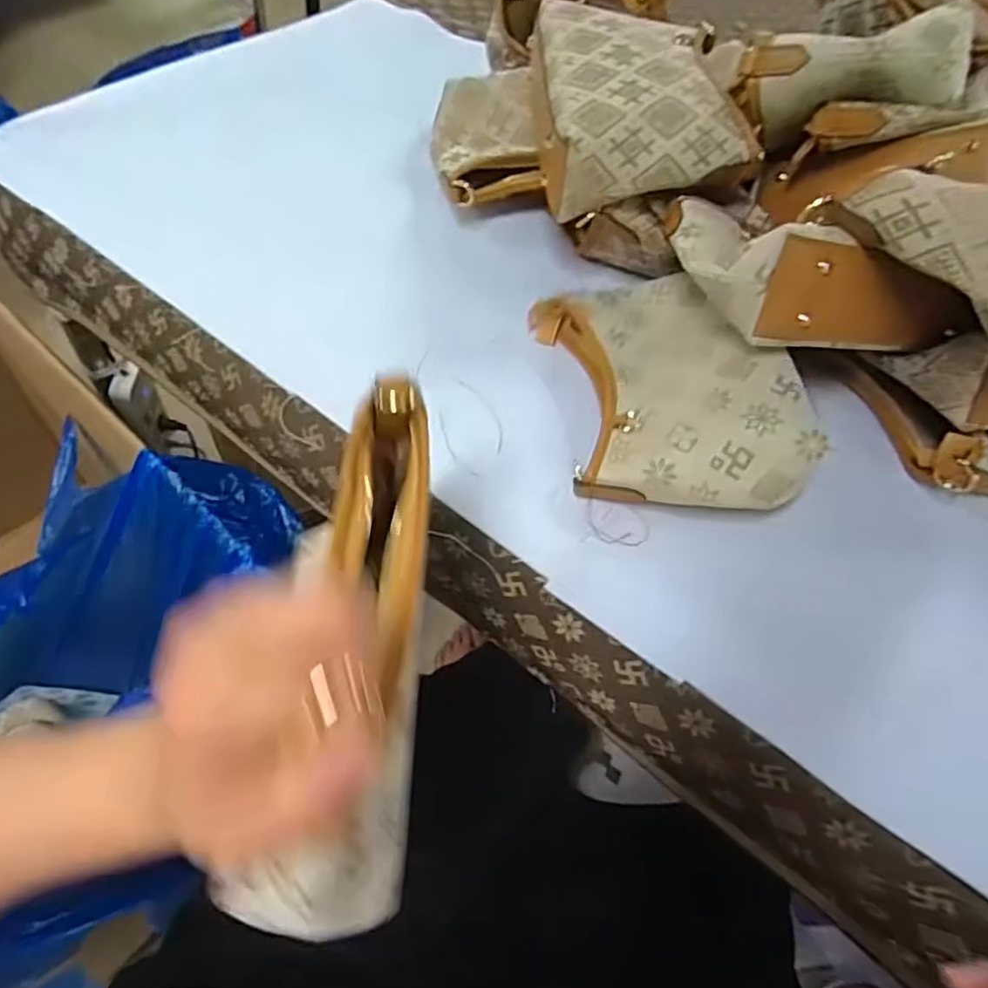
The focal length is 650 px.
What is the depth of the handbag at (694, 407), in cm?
48.2
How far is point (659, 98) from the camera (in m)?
0.50
